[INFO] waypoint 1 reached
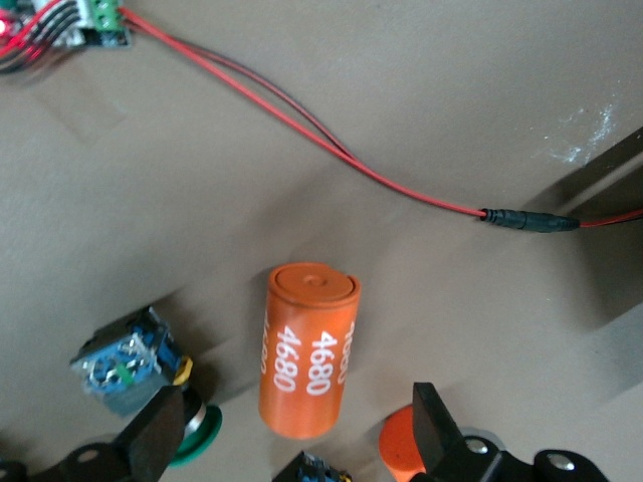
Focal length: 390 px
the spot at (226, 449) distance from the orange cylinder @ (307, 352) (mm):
120
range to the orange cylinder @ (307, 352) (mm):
176
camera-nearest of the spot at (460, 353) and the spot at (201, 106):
spot at (201, 106)
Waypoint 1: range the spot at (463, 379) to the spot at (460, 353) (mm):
22
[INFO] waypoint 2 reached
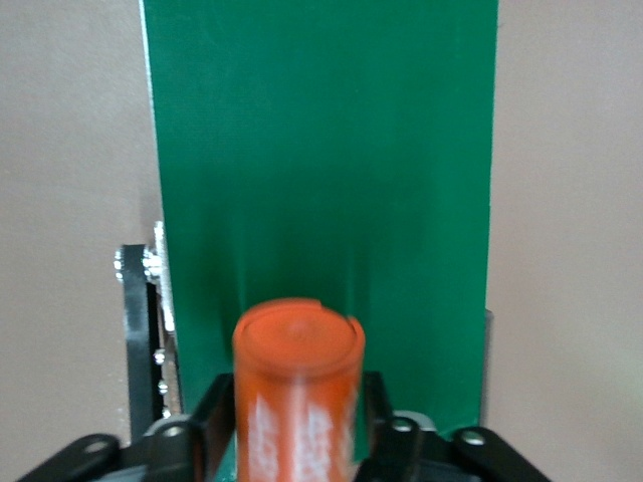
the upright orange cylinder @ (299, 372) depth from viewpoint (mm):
129
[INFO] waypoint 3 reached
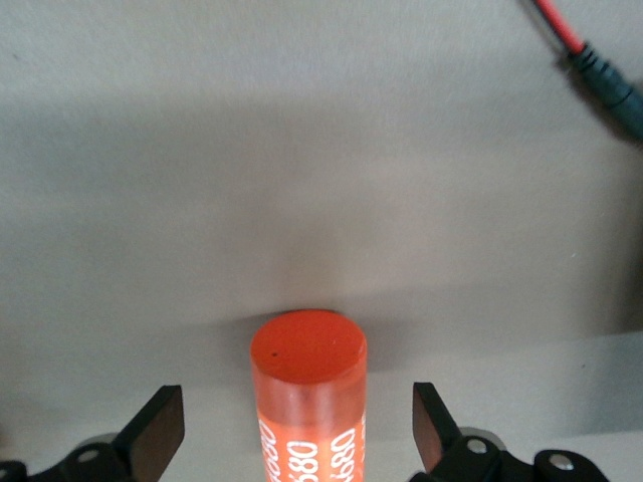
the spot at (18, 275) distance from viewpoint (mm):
160
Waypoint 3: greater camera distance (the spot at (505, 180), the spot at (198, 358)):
spot at (198, 358)
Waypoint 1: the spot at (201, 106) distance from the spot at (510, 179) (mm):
163
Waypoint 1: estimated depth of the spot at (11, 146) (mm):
167
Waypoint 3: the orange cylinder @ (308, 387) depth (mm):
140
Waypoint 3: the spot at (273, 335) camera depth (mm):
159
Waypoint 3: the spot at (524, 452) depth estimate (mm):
224
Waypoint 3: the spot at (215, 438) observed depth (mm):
205
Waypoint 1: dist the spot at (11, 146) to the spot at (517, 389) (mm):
323
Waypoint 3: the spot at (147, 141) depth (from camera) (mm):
141
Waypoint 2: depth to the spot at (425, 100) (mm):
169
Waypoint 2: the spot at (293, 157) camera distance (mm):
162
